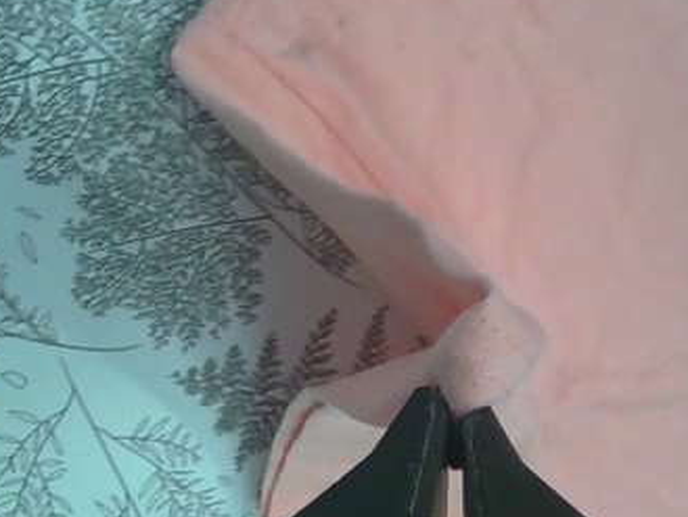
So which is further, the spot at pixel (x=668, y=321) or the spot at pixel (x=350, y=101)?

Of the spot at pixel (x=668, y=321) and the spot at pixel (x=350, y=101), the one sitting further away is the spot at pixel (x=668, y=321).

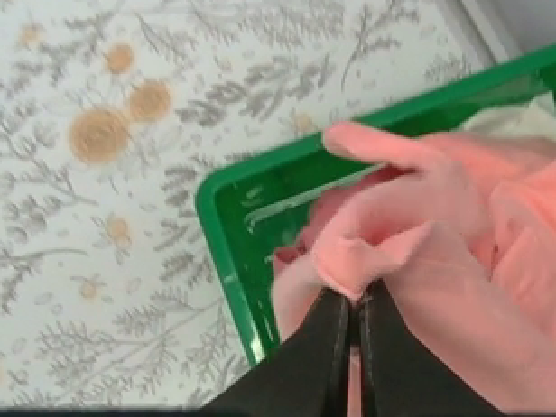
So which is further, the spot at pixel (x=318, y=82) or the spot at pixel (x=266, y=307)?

Of the spot at pixel (x=318, y=82) and the spot at pixel (x=266, y=307), the one sitting further away is the spot at pixel (x=318, y=82).

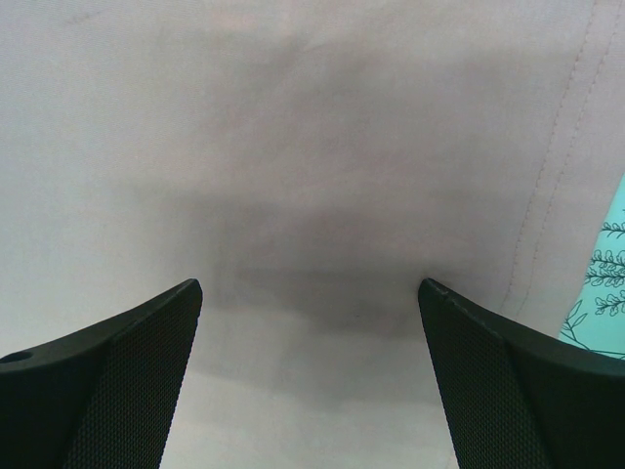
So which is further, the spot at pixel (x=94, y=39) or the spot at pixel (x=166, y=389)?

Of the spot at pixel (x=94, y=39) and the spot at pixel (x=166, y=389), the one sitting further away is the spot at pixel (x=94, y=39).

